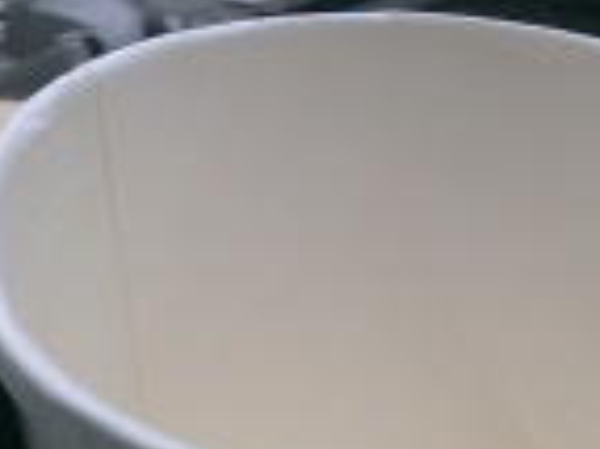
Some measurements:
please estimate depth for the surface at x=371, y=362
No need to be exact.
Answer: 11 centimetres
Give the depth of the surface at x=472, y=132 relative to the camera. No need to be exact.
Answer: 10 centimetres
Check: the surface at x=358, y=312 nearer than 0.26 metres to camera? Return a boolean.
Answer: True
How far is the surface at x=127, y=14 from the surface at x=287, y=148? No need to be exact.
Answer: 203 centimetres
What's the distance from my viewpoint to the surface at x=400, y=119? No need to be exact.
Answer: 10 centimetres
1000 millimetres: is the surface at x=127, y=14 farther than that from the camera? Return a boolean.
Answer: True
